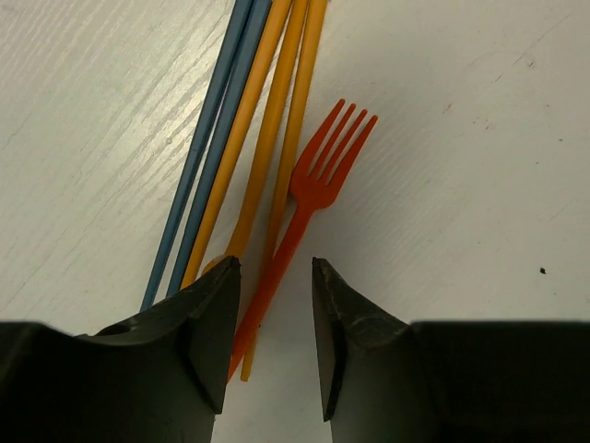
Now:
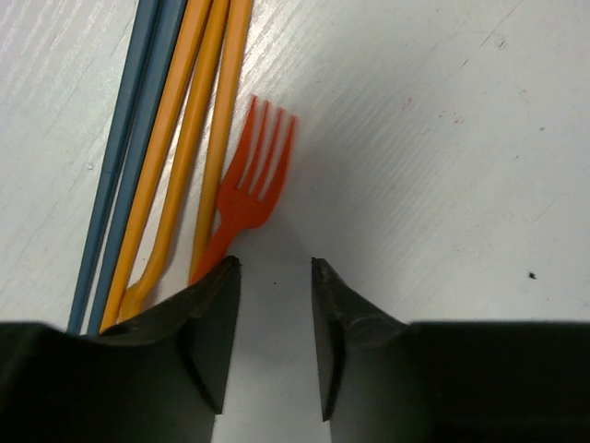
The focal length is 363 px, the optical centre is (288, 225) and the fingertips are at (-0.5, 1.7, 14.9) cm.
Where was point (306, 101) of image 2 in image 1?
[361, 100]
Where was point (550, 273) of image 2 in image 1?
[560, 269]
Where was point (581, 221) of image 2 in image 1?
[589, 225]
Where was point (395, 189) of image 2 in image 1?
[430, 183]
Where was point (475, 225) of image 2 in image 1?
[496, 221]
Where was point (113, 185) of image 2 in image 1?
[199, 161]
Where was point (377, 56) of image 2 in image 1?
[425, 66]
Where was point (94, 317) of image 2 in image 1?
[172, 286]
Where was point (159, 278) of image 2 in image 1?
[241, 251]
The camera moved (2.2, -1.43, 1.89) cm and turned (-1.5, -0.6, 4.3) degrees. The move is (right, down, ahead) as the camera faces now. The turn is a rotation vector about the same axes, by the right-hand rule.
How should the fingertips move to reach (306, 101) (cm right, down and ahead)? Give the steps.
Match in image 1: (361, 100)
Lens distortion: small
Corrected for the turn = (361, 100) rotated by (1.5, 0.6, -4.3) degrees = (356, 84)
Shift in x = 356 − 306 = 50 px
Pixels from centre = 356 − 288 = 68 px
Depth = (focal length × move right − pixels from centre × move ahead) ÷ shift = (363 × 2.2 − 68 × 1.89) ÷ 50 = (798.6 − 128.52) ÷ 50 = 670.08 ÷ 50 = 13.4 cm
Right of the camera = (x − centre x) × depth ÷ focal length = (306 − 288) × 13.4 ÷ 363 = 0.7 cm
Down from the camera = (y − centre y) × depth ÷ focal length = (101 − 225) × 13.4 ÷ 363 = -4.6 cm
From the fingertips = (right, down, depth) − fingertips = (0.7, -4.6, 13.4) − (-0.5, 1.7, 14.9) = (1.2, -6.3, -1.5) cm
Is that point where the fingertips would close? no
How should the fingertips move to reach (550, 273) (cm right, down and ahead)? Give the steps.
Match in image 1: (560, 269)
Lens distortion: small
Corrected for the turn = (560, 269) rotated by (1.5, 0.6, -4.3) degrees = (568, 239)
Shift in y = 239 − 273 = -34 px
Pixels from centre = 239 − 225 = 14 px
Depth = (focal length × move down − pixels from centre × move ahead) ÷ shift = (363 × (-1.43) − 14 × 1.89) ÷ (-34) = (-519.09 − 26.46) ÷ (-34) = -545.55 ÷ (-34) = 16.0 cm
Right of the camera ≈ 11.7 cm
Down from the camera ≈ 2.2 cm
From the fingertips = (right, down, depth) − fingertips = (11.7, 2.2, 16.0) − (-0.5, 1.7, 14.9) = (12.2, 0.5, 1.1) cm
Is that point where the fingertips would close? no
